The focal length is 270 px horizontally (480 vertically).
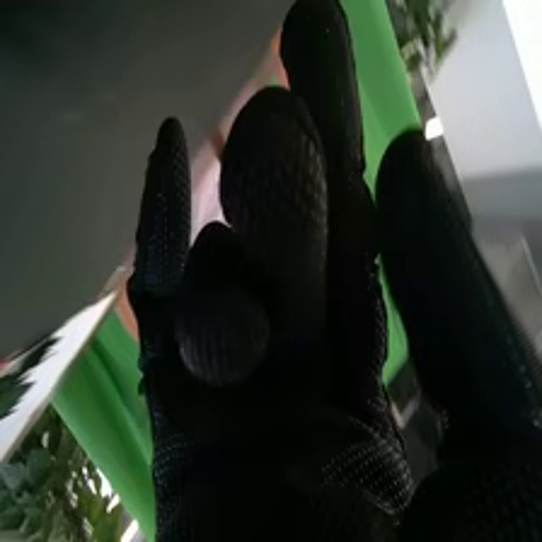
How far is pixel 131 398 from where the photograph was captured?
1.22 meters

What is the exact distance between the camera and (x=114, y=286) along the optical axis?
341 mm

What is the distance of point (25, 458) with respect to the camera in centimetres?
212.1

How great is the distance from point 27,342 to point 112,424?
1.14m

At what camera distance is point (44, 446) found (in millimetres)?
2203

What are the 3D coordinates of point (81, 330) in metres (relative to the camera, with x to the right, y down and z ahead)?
(-0.231, 0.041, 0.325)

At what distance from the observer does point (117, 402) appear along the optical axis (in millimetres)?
1199

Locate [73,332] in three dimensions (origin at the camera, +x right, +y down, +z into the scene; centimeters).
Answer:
(-22.0, 4.0, 29.8)

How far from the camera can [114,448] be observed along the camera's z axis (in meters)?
1.16

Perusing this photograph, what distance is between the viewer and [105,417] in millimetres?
1145

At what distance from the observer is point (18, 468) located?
2.09 meters

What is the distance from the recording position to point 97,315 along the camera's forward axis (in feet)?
1.19

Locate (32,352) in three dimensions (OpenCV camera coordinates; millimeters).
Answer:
(-201, 39, 225)
